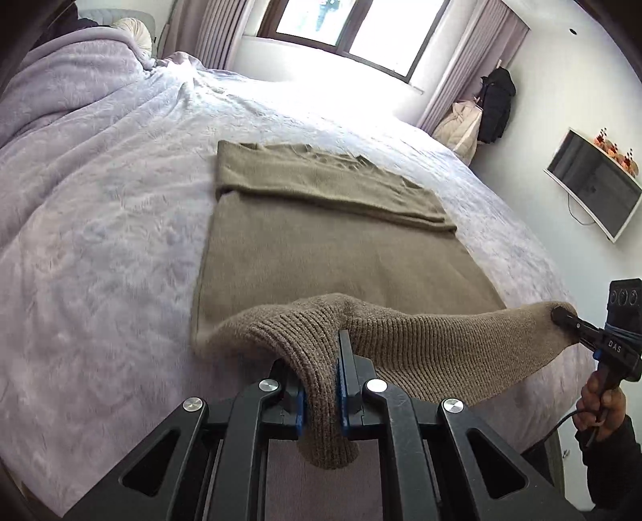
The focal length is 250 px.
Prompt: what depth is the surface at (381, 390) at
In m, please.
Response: The distance between the lens and the surface at (381, 390) is 0.077 m.

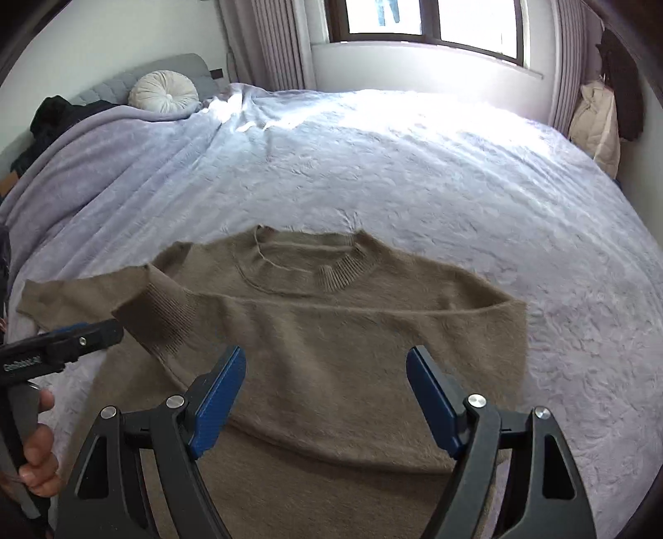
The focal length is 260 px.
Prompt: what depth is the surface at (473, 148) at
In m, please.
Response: The distance between the lens and the surface at (473, 148) is 0.449 m.

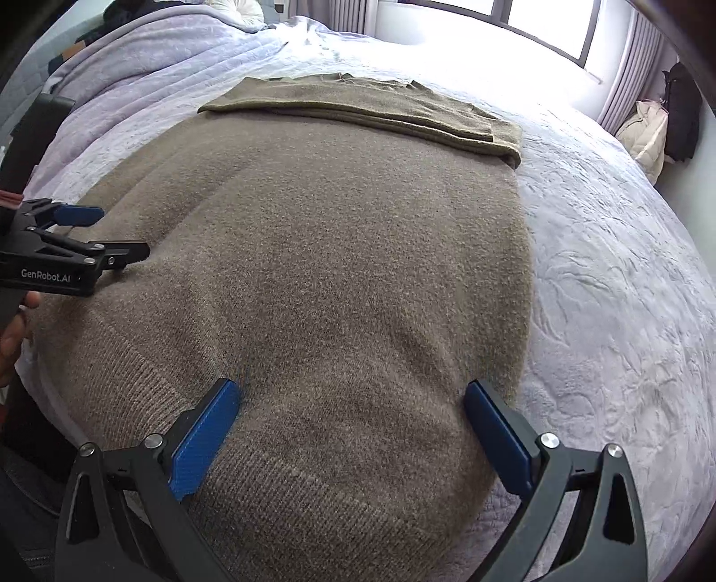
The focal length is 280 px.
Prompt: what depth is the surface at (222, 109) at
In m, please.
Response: The distance between the lens and the surface at (222, 109) is 0.263 m.

